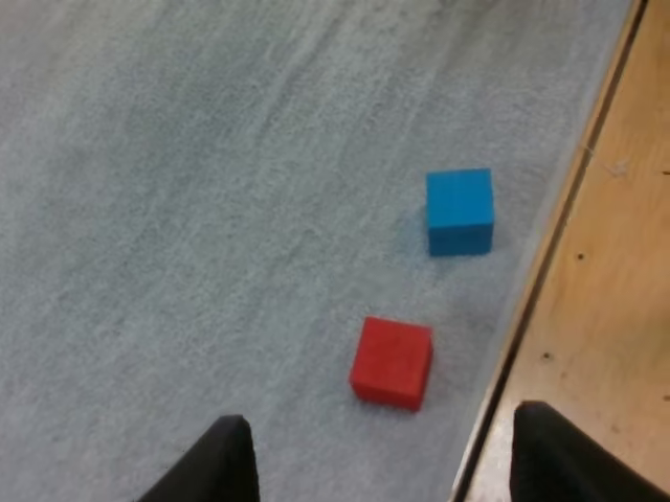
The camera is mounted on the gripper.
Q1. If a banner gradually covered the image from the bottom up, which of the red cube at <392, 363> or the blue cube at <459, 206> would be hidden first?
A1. the red cube

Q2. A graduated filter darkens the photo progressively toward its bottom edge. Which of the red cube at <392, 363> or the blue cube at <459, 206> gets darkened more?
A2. the red cube

